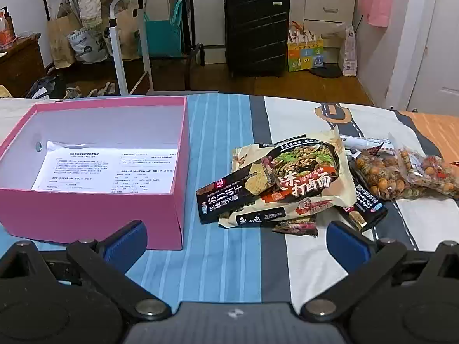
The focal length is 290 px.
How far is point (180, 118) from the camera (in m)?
0.429
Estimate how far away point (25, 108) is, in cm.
61.5
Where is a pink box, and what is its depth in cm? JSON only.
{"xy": [138, 121], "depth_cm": 42.9}
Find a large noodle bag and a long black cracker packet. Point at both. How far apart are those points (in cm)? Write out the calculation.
Large noodle bag: pixel (315, 181), depth ≈ 33.0 cm
Long black cracker packet: pixel (242, 186), depth ≈ 35.1 cm
Difference across the image ≈ 8.5 cm
Depth difference = 35.1 - 33.0 = 2.1 cm
Straight-line distance = sqrt(difference across the image^2 + depth difference^2) = sqrt(8.5^2 + 2.1^2) = 8.8 cm
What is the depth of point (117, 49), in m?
0.899
